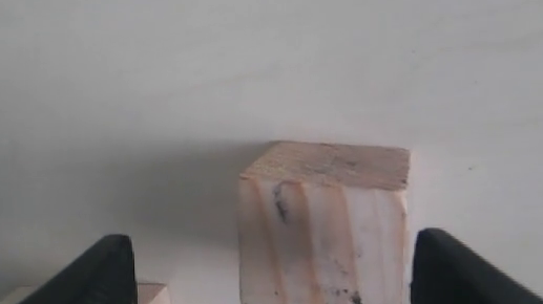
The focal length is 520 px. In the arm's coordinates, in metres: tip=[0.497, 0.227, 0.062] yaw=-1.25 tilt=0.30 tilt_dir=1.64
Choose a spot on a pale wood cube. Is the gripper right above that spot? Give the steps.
Pale wood cube: pixel (324, 207)
Going straight down, the gripper lands at: (304, 212)
Offset right in the image ≈ 0.006 m
Offset up in the image ≈ 0.002 m
Image right, in the arm's axes = (cos(yaw), sin(yaw)) = (cos(-1.25), sin(-1.25)) = (0.315, -0.949)
Image up, in the arm's axes = (-sin(yaw), cos(yaw)) = (0.949, 0.315)
Move = offset right × image right + offset up × image up = 0.006 × (0.315, -0.949) + 0.002 × (0.949, 0.315) = (0.004, -0.005) m
Goal = tip + move = (0.497, 0.227) + (0.004, -0.005) = (0.501, 0.222) m
Distance to move = √(0.004² + (-0.005)²) = 0.006 m
Lined up (within 0.02 m)? 0.006 < 0.02, so yes
